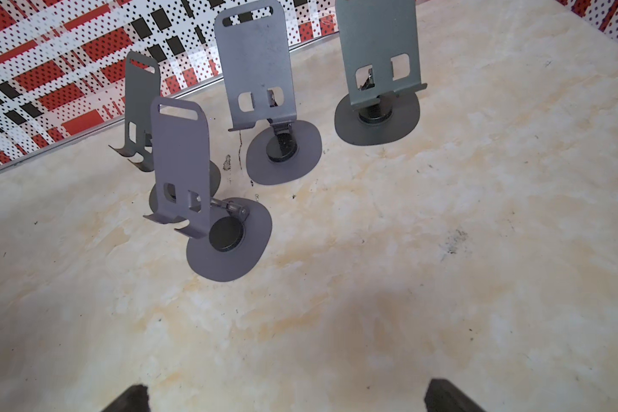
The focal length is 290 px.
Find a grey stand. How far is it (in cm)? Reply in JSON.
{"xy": [389, 30], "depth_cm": 22.2}
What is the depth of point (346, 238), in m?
0.238
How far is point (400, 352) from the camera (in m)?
0.189
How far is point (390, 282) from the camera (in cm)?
21.1
